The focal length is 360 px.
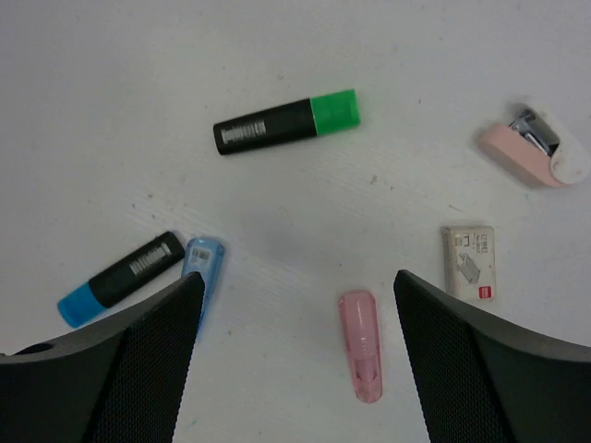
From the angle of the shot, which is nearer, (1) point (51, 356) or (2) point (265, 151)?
(1) point (51, 356)

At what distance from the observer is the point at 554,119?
0.234 metres

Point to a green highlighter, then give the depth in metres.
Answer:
(286,124), 0.254 metres

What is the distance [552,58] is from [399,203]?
0.484 ft

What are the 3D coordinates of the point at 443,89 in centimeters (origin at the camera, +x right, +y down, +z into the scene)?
(10.2, -10.0, 26.0)

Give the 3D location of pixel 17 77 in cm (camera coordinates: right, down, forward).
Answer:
(-22.1, -11.6, 27.8)

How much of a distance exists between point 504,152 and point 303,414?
244mm

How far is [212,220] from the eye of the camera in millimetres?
278

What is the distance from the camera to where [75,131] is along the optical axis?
27.8 cm

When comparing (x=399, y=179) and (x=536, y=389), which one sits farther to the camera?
(x=399, y=179)

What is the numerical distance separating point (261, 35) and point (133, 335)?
24.3 centimetres

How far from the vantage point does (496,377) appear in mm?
73

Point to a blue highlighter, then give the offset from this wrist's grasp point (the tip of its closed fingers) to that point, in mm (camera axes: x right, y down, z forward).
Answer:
(120, 279), offset (-135, 21, 121)

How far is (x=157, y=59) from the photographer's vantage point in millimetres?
270

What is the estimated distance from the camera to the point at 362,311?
264mm

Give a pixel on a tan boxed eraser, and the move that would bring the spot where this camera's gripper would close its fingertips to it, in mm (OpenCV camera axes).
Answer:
(468,265), offset (117, 9, 104)

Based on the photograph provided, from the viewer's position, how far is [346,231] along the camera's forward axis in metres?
0.272

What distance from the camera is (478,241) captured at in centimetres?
25.2

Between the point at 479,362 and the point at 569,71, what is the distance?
26.9cm

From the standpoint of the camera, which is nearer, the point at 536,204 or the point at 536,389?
the point at 536,389
